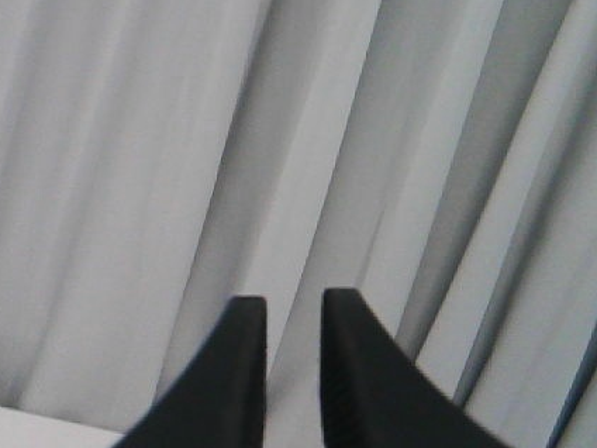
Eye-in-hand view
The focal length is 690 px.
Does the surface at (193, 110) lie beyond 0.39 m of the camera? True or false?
True.

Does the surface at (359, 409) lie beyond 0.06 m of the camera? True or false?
True.

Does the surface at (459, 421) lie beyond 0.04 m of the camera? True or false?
True.

